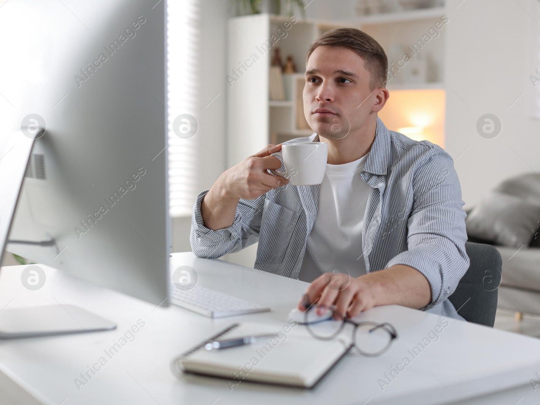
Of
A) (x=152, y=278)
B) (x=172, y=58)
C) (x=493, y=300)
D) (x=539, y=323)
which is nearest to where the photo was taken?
(x=152, y=278)

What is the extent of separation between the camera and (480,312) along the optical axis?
1362 mm

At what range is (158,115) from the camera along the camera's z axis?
0.76m

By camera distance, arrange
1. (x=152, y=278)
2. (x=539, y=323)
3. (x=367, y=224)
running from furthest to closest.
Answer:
(x=539, y=323), (x=367, y=224), (x=152, y=278)

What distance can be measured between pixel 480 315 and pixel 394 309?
0.38 m

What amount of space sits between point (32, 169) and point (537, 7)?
377 cm

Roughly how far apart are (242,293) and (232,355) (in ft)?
1.31

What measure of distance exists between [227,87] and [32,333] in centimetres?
373

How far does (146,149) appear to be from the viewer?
788 mm

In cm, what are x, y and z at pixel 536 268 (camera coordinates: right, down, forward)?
(138, 34, 308)

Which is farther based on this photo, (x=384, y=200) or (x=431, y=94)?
(x=431, y=94)

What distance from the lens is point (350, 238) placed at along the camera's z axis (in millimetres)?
1634

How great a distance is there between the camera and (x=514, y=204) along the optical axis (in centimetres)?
342

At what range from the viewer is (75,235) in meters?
0.93

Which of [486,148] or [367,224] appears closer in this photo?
[367,224]

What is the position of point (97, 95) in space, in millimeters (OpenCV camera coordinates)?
(-248, -154, 849)

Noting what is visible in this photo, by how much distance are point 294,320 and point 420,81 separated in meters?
3.68

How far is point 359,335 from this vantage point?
91cm

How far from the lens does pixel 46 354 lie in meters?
0.84

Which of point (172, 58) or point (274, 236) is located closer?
point (274, 236)

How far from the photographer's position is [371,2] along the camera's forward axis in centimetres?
461

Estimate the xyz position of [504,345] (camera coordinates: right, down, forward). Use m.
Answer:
(0.35, 0.22, 0.90)

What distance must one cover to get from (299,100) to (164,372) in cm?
369
